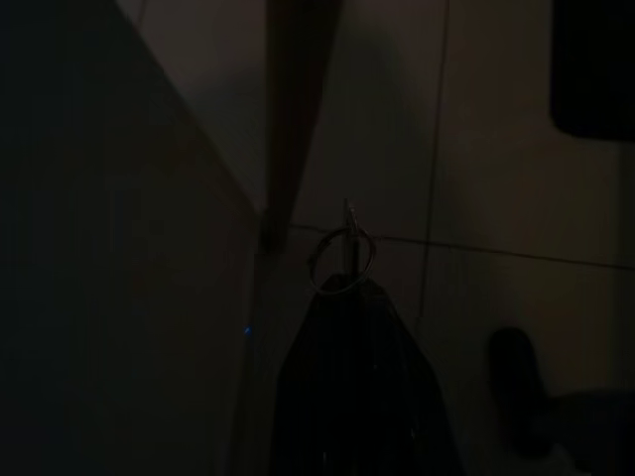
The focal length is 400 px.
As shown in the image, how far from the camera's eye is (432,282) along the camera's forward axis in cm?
64.7

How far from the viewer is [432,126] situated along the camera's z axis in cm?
70.1

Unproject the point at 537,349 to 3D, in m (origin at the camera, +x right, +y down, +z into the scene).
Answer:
(0.349, 0.178, 0.626)

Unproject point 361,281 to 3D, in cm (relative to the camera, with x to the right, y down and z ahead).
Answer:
(1.1, 1.1, 10.0)

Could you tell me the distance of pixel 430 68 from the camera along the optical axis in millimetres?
722

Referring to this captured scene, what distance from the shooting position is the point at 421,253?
2.150 ft

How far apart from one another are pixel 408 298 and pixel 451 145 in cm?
28.2

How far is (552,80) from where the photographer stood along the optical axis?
2.356 ft

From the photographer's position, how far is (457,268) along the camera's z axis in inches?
25.67

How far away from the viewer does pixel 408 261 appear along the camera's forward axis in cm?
65.2

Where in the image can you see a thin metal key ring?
[341, 260]

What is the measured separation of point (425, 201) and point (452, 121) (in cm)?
16.1

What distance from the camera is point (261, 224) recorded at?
56.6 cm
